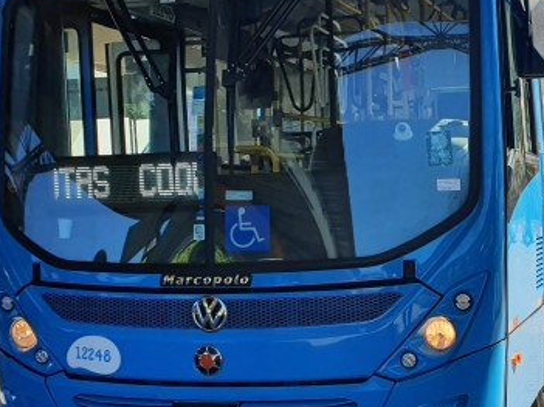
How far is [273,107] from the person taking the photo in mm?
4643

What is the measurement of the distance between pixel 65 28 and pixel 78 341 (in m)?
1.75

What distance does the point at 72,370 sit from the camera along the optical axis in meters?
4.86

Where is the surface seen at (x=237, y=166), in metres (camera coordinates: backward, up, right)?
(-4.66, 0.19, -0.17)

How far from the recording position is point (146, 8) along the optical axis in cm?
495

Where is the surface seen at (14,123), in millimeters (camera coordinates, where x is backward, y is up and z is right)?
(-5175, 450, -1433)

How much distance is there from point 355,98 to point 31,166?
184cm

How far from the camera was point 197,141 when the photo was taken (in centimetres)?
472

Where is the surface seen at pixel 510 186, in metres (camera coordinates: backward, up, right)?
(-4.72, 0.09, 1.26)

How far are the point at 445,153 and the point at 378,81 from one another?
50 centimetres

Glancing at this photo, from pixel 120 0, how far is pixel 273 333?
1.97m

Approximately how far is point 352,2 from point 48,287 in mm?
2197

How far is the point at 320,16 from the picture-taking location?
15.2ft

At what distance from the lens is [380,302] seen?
437cm

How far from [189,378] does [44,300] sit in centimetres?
95

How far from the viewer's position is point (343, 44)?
4.61 meters

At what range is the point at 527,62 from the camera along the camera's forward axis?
15.8 feet

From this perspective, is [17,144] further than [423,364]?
Yes

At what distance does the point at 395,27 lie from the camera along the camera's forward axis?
15.0ft
